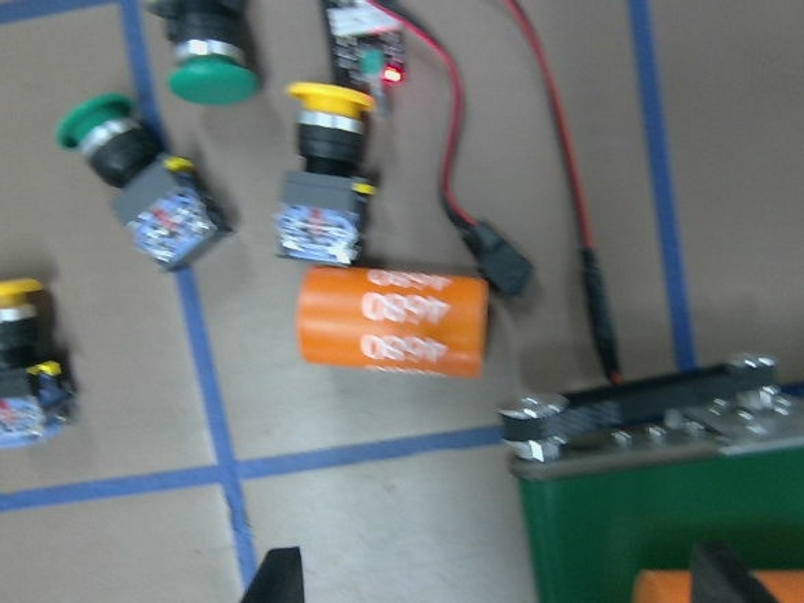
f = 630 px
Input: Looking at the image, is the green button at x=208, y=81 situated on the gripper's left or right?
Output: left
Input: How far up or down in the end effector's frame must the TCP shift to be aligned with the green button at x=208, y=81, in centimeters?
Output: up: 15.2
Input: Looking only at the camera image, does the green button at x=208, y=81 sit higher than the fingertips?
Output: yes
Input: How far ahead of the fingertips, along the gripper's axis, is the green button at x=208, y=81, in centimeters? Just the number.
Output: 13.4
